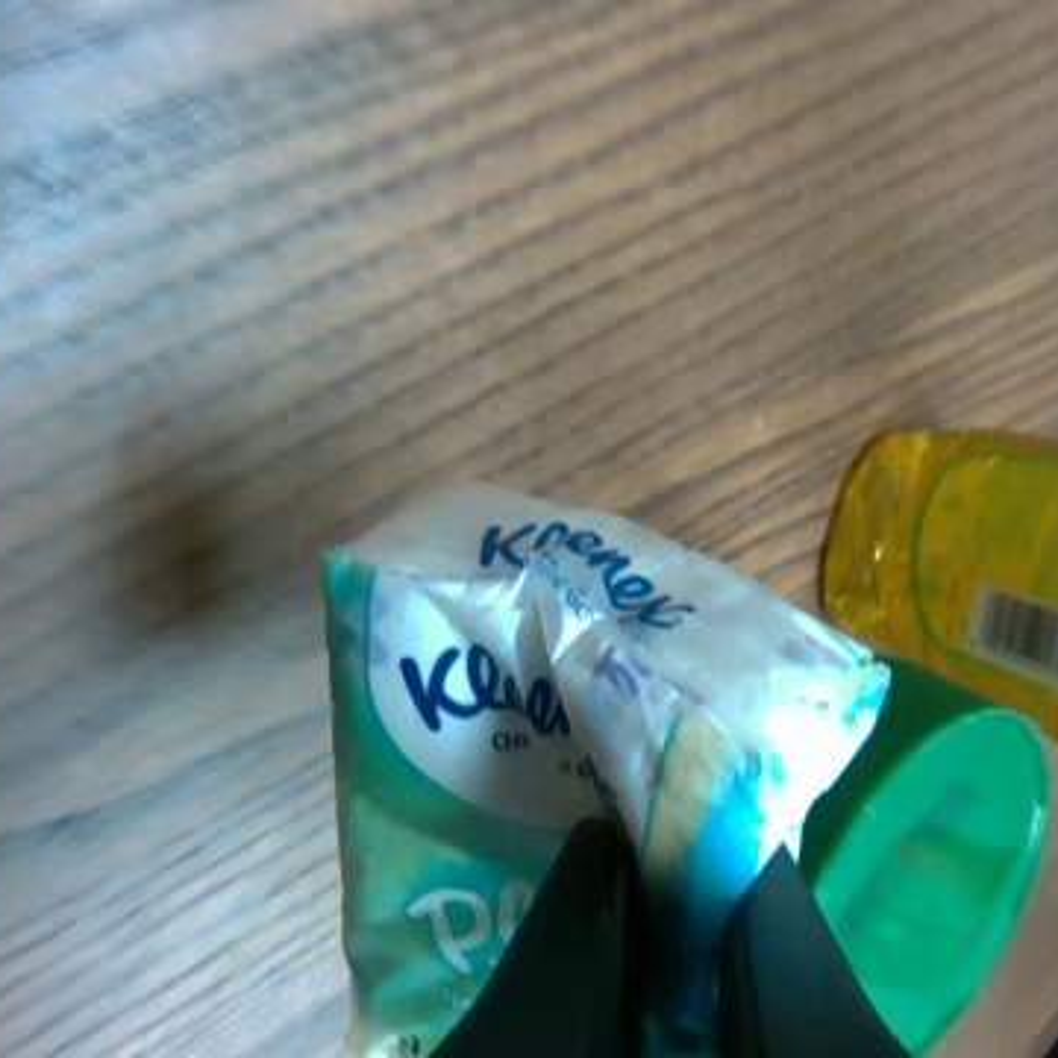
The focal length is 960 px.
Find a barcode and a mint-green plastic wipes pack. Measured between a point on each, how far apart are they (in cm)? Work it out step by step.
Barcode: at (1047, 642), depth ≈ 20.0 cm
Mint-green plastic wipes pack: at (583, 677), depth ≈ 8.6 cm
Difference in the image plane ≈ 8.8 cm
Depth difference = 20.0 - 8.6 = 11.4 cm
Straight-line distance = sqrt(difference in the image plane^2 + depth difference^2) = sqrt(8.8^2 + 11.4^2) = 14.4 cm
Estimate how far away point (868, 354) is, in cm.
23.6
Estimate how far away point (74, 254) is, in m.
0.128
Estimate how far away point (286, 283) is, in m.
0.146
